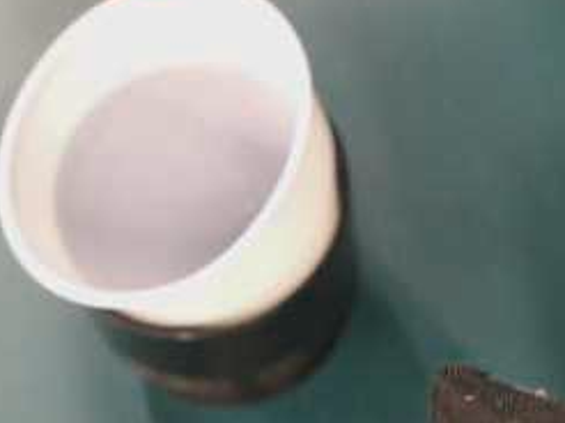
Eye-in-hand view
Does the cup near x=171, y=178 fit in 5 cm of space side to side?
no
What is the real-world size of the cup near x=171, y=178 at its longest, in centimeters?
10.6 cm
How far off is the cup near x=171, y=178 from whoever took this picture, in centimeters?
36.2 cm
